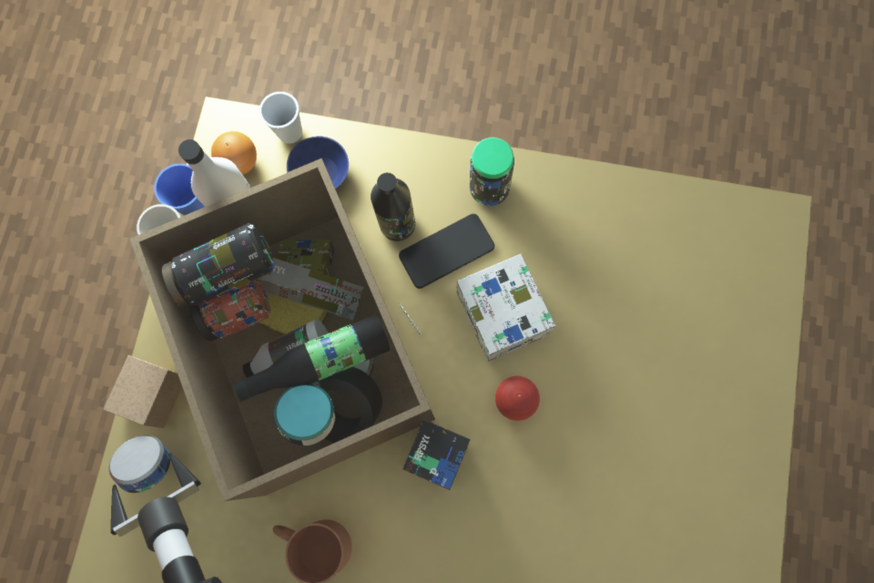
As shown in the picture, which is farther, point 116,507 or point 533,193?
point 533,193

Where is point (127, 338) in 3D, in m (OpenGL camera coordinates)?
(-0.799, -0.121, -1.926)

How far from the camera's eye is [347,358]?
1.102 metres

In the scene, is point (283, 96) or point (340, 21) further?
point (340, 21)

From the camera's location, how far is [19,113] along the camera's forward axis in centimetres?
208.6

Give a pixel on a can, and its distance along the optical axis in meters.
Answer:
[304,414], 1.068 meters

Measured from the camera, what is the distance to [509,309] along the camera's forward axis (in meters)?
1.179

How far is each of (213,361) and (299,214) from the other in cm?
27.4

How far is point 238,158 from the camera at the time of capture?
1271 mm

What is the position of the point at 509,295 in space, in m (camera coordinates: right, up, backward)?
(0.115, -0.007, -1.184)

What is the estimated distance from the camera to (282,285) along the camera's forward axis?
3.837 feet

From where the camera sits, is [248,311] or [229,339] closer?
[248,311]

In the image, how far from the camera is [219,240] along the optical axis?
1.063 metres

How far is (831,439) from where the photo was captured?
1.816 meters

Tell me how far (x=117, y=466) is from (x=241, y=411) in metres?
0.203

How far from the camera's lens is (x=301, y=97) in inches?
81.55

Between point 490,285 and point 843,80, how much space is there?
1446 mm

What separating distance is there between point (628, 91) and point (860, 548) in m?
1.282
